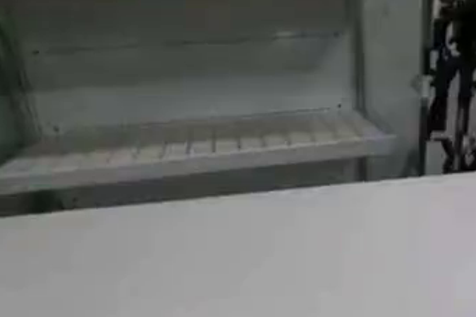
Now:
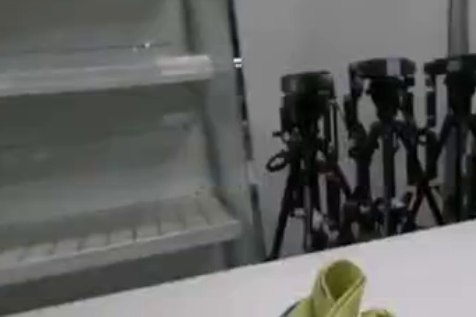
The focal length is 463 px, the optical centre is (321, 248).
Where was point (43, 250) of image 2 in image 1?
[206, 147]
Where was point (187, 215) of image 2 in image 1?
[335, 126]
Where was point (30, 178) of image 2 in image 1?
[185, 77]
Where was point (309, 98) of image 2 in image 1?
[475, 8]
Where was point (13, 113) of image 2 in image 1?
[175, 9]
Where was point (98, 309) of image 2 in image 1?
[317, 198]
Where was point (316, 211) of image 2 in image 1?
[464, 134]
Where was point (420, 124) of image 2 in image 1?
out of view
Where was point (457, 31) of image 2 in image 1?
out of view
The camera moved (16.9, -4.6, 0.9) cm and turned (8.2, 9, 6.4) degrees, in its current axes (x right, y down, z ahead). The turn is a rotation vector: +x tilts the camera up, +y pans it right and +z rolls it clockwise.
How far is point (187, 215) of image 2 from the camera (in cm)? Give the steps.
In image 1: (335, 126)
Lens distortion: small
With the camera's turn undone = (335, 126) rotated by (-8.2, -9, -6.4) degrees = (253, 197)
Disparity in x = 253 − 187 = 66 px
Pixels from centre = 253 − 321 = -68 px
Depth = (focal length × move right − pixels from centre × move ahead) ÷ disparity = (463 × 16.9 − (-68) × 0.9) ÷ 66 = (7824.7 − (-61.2)) ÷ 66 = 7885.9 ÷ 66 = 119.5 cm
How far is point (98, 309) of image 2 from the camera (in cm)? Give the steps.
In image 1: (317, 198)
Lens distortion: small
With the camera's turn undone = (317, 198) rotated by (-8.2, -9, -6.4) degrees = (242, 269)
Disparity in x = 242 − 98 = 144 px
Pixels from centre = 242 − 321 = -79 px
Depth = (focal length × move right − pixels from centre × move ahead) ÷ disparity = (463 × 16.9 − (-79) × 0.9) ÷ 144 = (7824.7 − (-71.1)) ÷ 144 = 7895.8 ÷ 144 = 54.8 cm
